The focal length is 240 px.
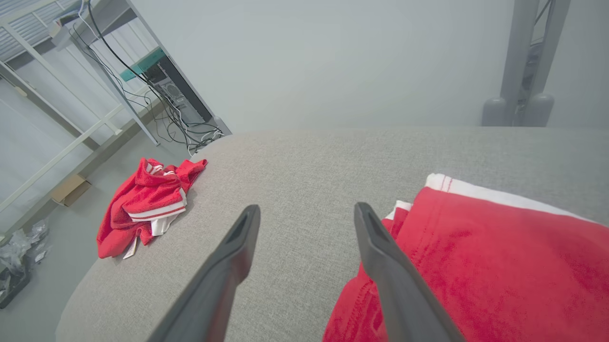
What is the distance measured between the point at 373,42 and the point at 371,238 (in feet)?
1.682

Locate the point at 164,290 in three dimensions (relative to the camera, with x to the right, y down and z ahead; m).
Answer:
(-0.166, 0.144, 0.275)

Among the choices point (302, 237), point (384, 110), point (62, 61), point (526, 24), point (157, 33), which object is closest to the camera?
point (302, 237)

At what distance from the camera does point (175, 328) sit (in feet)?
0.178

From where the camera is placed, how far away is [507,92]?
44.4 cm

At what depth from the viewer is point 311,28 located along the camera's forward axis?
0.527 m

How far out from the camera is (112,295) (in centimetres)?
31.0

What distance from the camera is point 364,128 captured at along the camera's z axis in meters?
0.375

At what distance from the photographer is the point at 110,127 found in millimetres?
1765

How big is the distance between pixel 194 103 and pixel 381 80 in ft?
4.771

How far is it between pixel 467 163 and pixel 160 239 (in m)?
0.417

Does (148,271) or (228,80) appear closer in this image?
(148,271)

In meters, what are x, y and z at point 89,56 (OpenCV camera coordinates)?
(-1.071, -0.571, 1.129)

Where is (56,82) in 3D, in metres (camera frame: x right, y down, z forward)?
(-1.669, -0.590, 1.505)

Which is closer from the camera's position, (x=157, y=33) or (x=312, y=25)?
(x=312, y=25)

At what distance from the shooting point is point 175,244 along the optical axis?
32.2cm

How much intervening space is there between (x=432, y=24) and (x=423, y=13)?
2.7cm

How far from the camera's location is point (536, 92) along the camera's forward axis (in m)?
0.423

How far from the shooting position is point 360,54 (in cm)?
52.2

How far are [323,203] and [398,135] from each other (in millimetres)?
149

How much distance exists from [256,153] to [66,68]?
2011 millimetres

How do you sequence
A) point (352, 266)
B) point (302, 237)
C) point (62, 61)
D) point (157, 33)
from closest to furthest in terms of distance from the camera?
1. point (352, 266)
2. point (302, 237)
3. point (157, 33)
4. point (62, 61)

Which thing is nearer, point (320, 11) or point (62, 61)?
point (320, 11)
